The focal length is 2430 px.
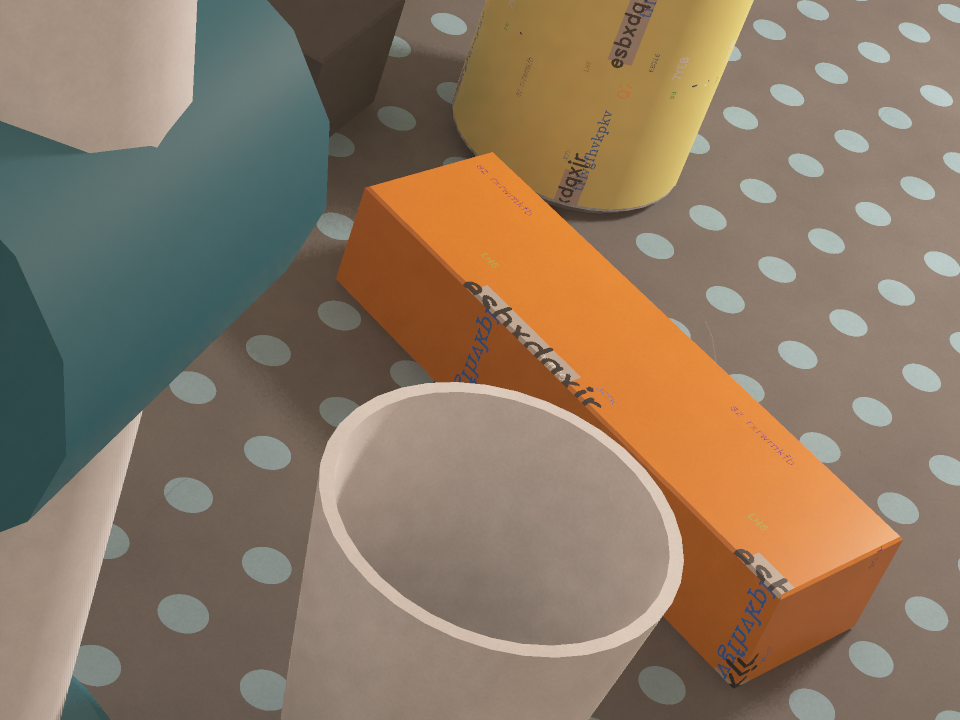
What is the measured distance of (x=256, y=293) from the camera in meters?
0.40

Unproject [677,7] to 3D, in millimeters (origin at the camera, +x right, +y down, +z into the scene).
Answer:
(55, -99, 681)

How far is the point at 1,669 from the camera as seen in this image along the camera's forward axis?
412 mm

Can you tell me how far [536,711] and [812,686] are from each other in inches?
5.93

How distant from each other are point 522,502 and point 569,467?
15mm

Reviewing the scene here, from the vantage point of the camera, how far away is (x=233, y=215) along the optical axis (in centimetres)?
37.0

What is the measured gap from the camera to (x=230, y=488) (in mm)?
600

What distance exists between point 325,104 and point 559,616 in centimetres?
22.6

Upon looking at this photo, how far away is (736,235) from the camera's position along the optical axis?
745mm

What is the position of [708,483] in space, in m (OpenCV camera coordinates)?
(0.056, 0.030, 0.599)

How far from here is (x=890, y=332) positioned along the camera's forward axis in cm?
73.0

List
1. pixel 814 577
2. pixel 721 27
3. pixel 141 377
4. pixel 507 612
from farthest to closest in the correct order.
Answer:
pixel 721 27 > pixel 814 577 > pixel 507 612 > pixel 141 377

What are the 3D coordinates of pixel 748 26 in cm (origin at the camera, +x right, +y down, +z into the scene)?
(9.3, -11.6, 84.3)

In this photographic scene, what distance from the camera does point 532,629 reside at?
0.53 m

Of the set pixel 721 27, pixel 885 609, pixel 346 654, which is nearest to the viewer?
pixel 346 654

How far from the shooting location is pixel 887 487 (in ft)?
2.21

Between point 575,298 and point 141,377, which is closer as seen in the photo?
point 141,377

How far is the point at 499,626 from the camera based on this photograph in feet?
1.77

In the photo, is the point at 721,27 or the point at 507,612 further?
the point at 721,27

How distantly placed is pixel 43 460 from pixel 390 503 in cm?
18.1

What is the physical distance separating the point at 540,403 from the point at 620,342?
0.396 ft

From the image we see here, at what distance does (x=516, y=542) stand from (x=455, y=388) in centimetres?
4.1
